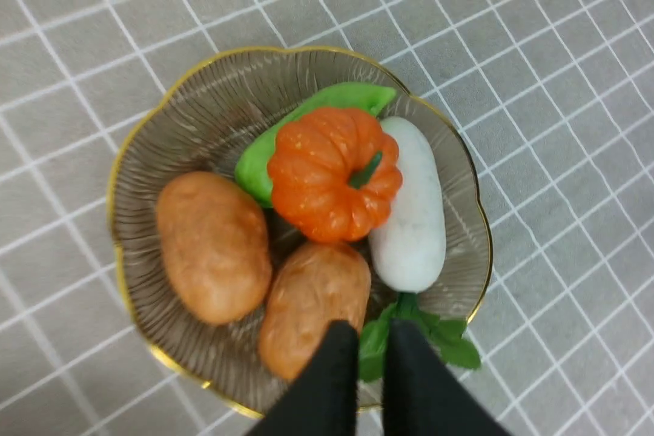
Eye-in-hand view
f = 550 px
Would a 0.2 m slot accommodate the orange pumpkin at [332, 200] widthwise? Yes.
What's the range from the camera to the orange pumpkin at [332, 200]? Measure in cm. About 29.3 cm.
